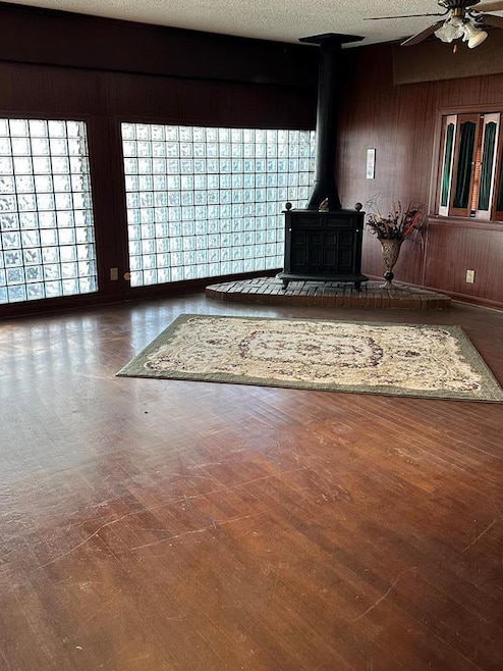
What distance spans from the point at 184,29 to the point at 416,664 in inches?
230

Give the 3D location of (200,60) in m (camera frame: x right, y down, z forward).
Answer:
(-0.55, -2.93, 6.03)

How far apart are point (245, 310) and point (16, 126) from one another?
8.94 feet

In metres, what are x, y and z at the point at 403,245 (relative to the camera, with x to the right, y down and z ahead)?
(1.78, -1.06, 6.69)

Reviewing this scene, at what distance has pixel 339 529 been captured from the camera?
244 centimetres

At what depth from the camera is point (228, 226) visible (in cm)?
691

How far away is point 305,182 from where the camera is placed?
7.42 metres

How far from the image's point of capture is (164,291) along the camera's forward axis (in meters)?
6.49

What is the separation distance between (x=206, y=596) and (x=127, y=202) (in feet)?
15.5

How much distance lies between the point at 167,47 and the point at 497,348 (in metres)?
4.31

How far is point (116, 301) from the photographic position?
6164 millimetres

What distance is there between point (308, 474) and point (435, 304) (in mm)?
3516

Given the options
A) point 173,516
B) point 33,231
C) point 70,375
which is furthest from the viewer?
point 33,231

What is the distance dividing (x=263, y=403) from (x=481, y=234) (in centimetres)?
349

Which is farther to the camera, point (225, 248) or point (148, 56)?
point (225, 248)

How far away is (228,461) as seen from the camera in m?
2.97

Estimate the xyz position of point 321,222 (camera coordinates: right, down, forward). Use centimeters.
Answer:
(75, -121, 617)

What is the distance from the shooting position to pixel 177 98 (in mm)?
6077

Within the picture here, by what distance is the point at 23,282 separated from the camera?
5566 mm

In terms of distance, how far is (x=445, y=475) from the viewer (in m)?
2.84

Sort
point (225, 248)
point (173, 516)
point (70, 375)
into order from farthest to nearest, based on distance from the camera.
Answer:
point (225, 248) → point (70, 375) → point (173, 516)

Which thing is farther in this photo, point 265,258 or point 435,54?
point 265,258
